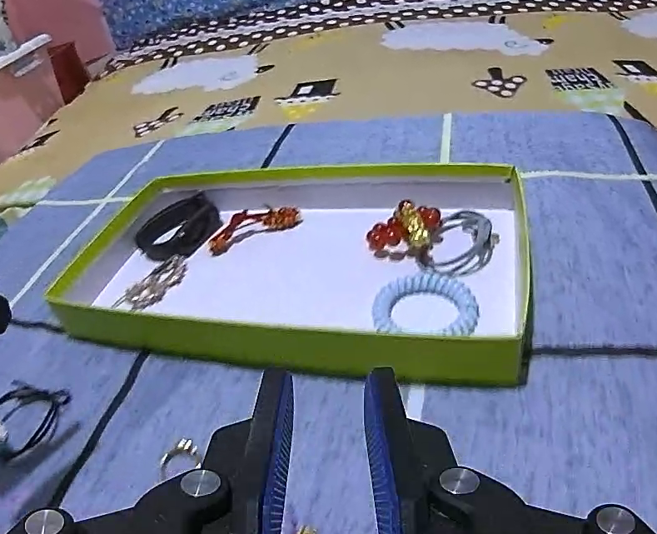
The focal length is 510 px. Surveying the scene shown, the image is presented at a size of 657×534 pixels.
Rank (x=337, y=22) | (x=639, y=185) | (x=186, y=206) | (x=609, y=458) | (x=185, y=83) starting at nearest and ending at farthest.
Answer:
(x=609, y=458) → (x=639, y=185) → (x=186, y=206) → (x=185, y=83) → (x=337, y=22)

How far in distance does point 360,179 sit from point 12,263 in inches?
12.48

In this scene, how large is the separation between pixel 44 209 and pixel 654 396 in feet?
1.76

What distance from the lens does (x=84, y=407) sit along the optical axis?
25.5 cm

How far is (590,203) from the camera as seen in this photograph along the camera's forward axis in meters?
0.31

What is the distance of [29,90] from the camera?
106.8 centimetres

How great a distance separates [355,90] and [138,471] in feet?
2.21

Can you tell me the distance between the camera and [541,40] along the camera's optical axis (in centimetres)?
85.5

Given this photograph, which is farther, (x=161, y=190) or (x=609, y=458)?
(x=161, y=190)

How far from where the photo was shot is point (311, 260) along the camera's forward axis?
323 millimetres

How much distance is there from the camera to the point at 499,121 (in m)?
0.43

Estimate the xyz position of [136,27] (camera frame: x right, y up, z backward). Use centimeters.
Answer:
(-61.1, 76.3, -142.8)

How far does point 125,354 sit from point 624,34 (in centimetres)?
103.8

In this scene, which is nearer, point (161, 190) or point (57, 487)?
point (57, 487)

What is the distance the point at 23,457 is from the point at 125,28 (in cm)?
156.3

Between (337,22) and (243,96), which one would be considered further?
(337,22)

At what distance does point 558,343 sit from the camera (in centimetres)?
23.2

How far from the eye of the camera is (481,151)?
0.39 meters

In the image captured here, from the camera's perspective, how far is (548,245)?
289 millimetres

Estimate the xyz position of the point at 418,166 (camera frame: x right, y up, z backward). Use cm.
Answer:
(6.0, 6.6, -33.2)

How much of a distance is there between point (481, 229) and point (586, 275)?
2.72 inches

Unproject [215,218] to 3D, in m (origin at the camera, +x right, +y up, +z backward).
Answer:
(-0.083, 0.035, -0.370)

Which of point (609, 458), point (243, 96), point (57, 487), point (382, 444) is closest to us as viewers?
point (382, 444)
